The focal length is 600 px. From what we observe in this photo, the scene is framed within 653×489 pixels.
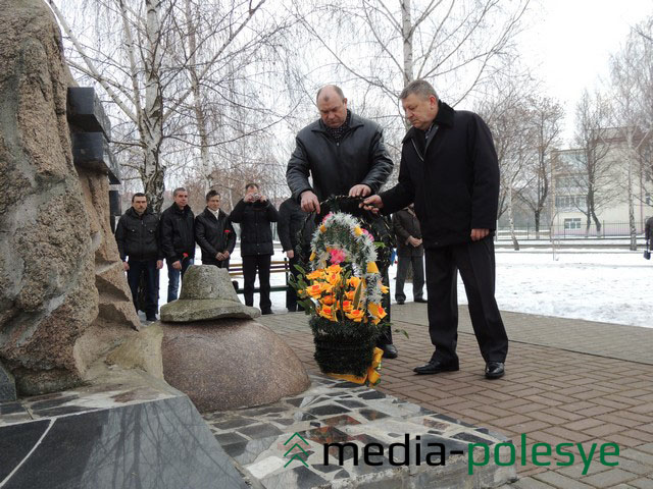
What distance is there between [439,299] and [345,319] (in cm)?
102

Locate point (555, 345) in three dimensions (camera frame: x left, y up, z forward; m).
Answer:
(-2.27, -1.01, 5.92)

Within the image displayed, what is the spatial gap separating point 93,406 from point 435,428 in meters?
1.62

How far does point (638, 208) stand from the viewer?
53781 millimetres

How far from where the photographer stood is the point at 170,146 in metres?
13.3

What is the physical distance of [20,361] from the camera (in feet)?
9.29

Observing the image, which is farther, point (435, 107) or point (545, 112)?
point (545, 112)

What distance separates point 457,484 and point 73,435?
63.8 inches

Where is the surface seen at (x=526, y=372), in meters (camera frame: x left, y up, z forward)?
(-1.61, -1.03, 4.80)

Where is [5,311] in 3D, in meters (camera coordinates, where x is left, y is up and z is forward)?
(1.50, -0.31, 2.79)

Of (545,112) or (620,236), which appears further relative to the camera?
(620,236)

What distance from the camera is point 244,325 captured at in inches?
153

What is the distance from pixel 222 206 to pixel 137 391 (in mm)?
39660

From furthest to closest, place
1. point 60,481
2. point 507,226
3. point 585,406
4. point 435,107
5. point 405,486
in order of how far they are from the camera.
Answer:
point 507,226 > point 435,107 > point 585,406 > point 405,486 > point 60,481

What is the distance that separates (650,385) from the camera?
433cm

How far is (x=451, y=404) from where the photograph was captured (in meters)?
3.90

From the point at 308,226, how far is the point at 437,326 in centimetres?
133

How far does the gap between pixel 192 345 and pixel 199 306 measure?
13.0 inches

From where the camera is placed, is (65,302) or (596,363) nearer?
(65,302)

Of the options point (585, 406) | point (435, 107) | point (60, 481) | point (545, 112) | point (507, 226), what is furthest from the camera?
point (507, 226)

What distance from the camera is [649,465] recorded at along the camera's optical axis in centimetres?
288

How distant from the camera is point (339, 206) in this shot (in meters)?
4.62

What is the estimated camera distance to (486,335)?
4.64m
